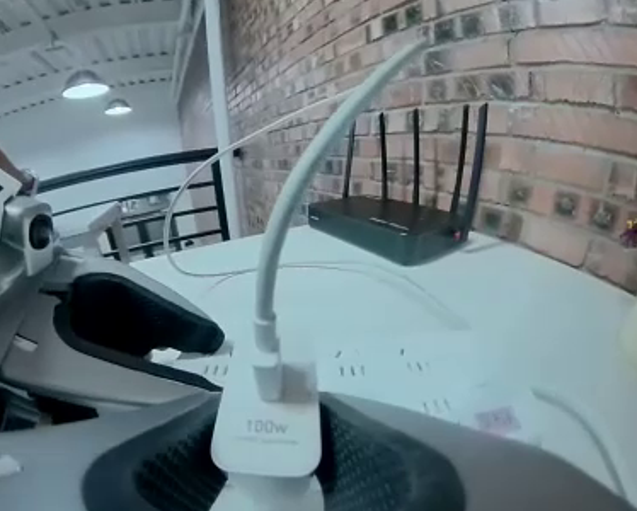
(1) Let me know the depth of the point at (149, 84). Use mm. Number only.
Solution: 3498
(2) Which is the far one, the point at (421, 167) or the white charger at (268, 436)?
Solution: point at (421, 167)
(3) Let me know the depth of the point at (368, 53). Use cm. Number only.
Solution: 56.4
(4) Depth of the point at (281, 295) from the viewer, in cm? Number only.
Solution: 27.9
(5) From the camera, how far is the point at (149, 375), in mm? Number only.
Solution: 83
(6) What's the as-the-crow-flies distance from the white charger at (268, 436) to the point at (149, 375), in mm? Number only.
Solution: 55
